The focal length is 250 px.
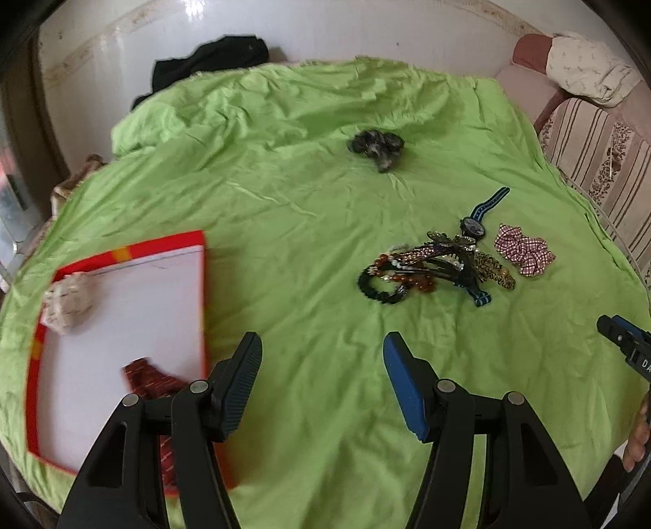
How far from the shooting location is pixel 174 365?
7.16 inches

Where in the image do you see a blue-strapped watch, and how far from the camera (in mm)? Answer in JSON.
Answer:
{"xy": [473, 228], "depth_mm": 311}

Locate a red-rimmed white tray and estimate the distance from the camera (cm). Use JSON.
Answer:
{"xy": [195, 240], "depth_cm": 26.7}

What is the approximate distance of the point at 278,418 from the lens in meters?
0.165

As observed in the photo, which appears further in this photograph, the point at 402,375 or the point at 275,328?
the point at 275,328

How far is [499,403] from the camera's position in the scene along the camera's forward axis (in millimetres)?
63

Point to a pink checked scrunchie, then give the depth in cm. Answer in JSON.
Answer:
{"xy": [525, 254], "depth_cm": 24.8}

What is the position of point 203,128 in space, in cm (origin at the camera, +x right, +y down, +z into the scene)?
(-24.6, -29.3, 40.7)

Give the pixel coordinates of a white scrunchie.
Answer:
(67, 299)

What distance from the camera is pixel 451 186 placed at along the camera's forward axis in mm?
380

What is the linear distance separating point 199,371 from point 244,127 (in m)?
0.456

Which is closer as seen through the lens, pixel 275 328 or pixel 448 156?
pixel 275 328

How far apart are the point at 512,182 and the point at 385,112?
0.306 meters

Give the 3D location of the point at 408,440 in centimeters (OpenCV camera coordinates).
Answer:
(6.3, 12.6, 15.0)

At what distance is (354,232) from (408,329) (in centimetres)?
13.5

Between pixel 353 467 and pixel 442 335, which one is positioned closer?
pixel 353 467

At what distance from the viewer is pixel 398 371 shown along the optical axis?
91 mm

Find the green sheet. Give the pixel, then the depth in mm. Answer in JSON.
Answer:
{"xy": [309, 212], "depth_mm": 321}

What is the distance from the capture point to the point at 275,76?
0.407 m

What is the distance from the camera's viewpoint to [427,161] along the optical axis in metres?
0.427

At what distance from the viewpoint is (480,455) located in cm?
12.9

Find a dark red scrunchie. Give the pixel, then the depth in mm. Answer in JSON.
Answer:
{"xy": [149, 381], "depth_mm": 137}

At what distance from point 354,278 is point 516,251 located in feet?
0.724
